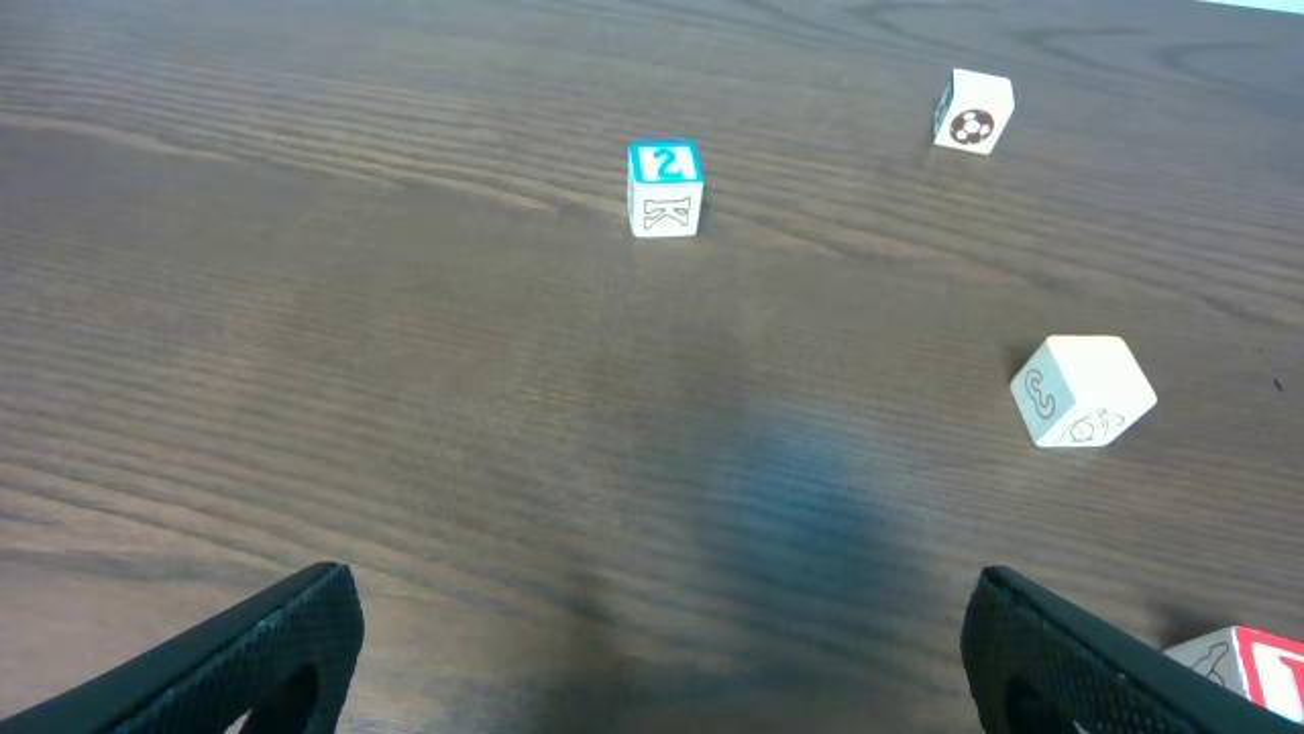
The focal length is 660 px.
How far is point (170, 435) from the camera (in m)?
0.230
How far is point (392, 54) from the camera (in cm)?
38.5
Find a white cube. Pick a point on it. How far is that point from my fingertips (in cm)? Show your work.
Where the fingertips would meet: at (650, 601), depth ~ 9.5 cm
White cube: at (1080, 388), depth ~ 22.6 cm
Forward = object depth - fingertip depth = 22.6 - 9.5 = 13.1 cm
Right of the fingertips ~ 14.7 cm
Down from the fingertips ~ -2.7 cm
Total distance = sqrt(forward**2 + right**2 + down**2) = sqrt(13.1**2 + 14.7**2 + (-2.7)**2) = 19.9 cm
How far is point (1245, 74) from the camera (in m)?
0.429
